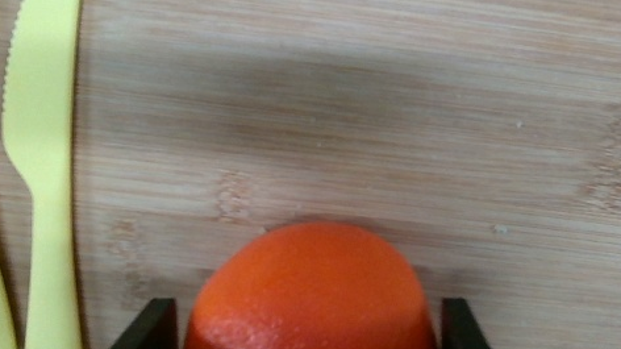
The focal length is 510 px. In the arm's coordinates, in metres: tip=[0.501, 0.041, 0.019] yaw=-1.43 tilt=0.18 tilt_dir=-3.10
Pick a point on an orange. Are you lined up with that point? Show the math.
Orange: at (303, 333)
Spot straight below the gripper: (311, 292)
Error right in the picture ≈ 0.003 m
Error up in the picture ≈ 0.022 m, after correcting for the viewing angle (in raw pixels, the point is below the landing spot)
Picture right, in the arm's axes = (cos(yaw), sin(yaw)) = (cos(-1.43), sin(-1.43)) = (0.140, -0.990)
Picture up, in the arm's axes = (-sin(yaw), cos(yaw)) = (0.990, 0.140)
Move = error right × picture right + error up × picture up = 0.003 × (0.140, -0.990) + 0.022 × (0.990, 0.140) = (0.022, 0.000) m
New position = tip + move = (0.501, 0.041) + (0.022, 0.000) = (0.523, 0.041) m
Length of the move = √(0.022² + 0.000²) = 0.022 m
Lined up (within 0.02 m)? 0.022 ≥ 0.02, so no
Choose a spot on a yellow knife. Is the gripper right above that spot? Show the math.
Yellow knife: at (49, 156)
Spot straight below the gripper: (311, 292)
Error right in the picture ≈ -0.082 m
Error up in the picture ≈ 0.051 m
Picture right, in the arm's axes = (cos(yaw), sin(yaw)) = (cos(-1.43), sin(-1.43)) = (0.140, -0.990)
Picture up, in the arm's axes = (-sin(yaw), cos(yaw)) = (0.990, 0.140)
Move = error right × picture right + error up × picture up = -0.082 × (0.140, -0.990) + 0.051 × (0.990, 0.140) = (0.039, 0.088) m
New position = tip + move = (0.501, 0.041) + (0.039, 0.088) = (0.540, 0.129) m
Length of the move = √(0.039² + 0.088²) = 0.096 m
Lined up (within 0.02 m)? 0.096 ≥ 0.02, so no
